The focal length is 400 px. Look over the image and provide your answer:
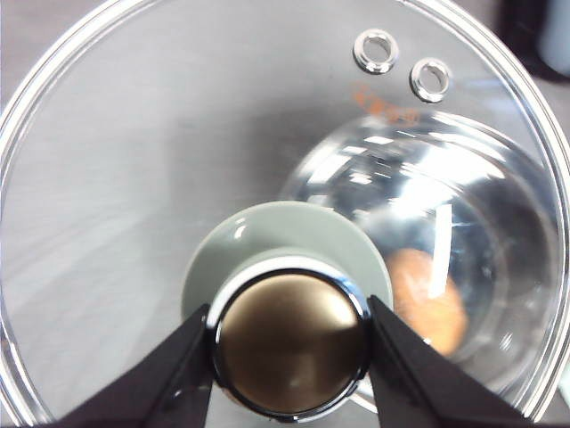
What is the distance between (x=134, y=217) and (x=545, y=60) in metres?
0.503

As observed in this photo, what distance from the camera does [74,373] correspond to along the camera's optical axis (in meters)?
0.434

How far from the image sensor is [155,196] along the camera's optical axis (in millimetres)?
478

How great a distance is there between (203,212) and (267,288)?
1.271ft

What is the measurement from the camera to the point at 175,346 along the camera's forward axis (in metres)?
0.094

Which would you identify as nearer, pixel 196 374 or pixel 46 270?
pixel 196 374

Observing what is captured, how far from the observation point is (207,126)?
49.6 cm

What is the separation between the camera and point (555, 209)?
172 mm

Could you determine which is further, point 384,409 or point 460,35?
point 460,35

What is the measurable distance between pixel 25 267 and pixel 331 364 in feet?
1.586

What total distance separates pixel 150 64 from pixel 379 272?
485mm

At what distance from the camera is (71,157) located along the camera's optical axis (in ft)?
1.614

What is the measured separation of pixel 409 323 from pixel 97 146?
0.408 metres

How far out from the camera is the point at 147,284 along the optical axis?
1.489 ft

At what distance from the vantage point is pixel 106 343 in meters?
0.440

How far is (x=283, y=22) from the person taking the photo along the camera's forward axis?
526mm

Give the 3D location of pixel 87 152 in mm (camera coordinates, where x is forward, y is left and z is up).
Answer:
(493, 253, 74)

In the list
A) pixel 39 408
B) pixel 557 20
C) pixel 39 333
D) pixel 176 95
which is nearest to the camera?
pixel 39 408

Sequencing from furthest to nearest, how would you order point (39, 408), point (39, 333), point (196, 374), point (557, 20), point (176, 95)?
point (176, 95) > point (39, 333) > point (557, 20) > point (39, 408) > point (196, 374)

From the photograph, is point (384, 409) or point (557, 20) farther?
point (557, 20)

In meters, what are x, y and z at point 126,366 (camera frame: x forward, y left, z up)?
(0.435, 0.182, -0.164)

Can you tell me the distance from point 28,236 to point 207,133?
238mm

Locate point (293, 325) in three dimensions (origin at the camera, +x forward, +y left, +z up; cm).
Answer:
(9.7, 0.1, -2.7)
